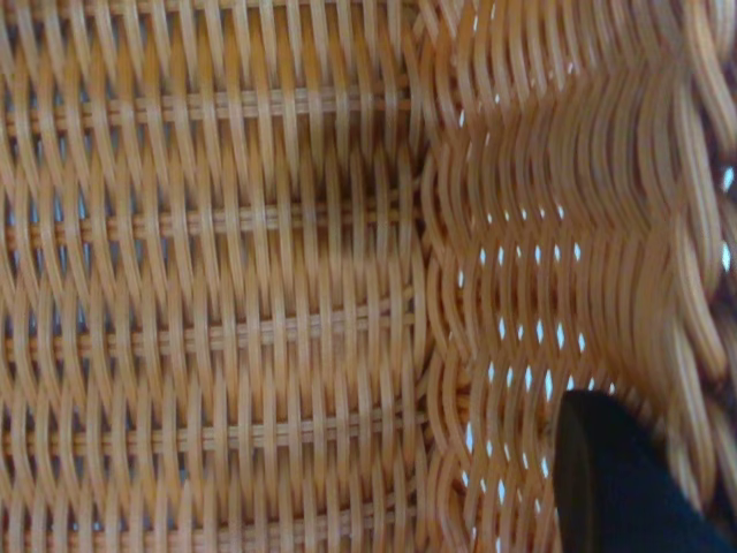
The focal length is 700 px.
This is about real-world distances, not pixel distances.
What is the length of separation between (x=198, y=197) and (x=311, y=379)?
0.059m

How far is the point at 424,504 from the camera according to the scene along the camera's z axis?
0.205 meters

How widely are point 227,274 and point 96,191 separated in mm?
40

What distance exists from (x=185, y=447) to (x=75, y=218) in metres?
0.069

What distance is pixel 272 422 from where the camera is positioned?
0.200 m

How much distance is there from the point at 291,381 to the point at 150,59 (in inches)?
3.73

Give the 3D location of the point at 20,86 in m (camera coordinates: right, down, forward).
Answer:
(-0.092, -0.051, 0.183)

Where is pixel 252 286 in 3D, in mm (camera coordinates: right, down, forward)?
(-34, 0, 196)

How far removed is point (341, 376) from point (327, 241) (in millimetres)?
39

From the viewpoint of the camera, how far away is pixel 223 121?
18.9cm

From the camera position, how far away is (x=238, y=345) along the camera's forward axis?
19.8 centimetres

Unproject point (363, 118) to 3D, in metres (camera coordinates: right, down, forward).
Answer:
(-0.004, -0.046, 0.192)

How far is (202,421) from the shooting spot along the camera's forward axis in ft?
0.653

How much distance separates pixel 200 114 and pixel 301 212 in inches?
1.44

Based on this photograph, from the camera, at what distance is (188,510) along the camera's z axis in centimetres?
20.0

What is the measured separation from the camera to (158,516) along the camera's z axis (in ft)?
0.655

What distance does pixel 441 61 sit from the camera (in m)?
0.187

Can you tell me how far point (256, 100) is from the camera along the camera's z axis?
0.189 metres
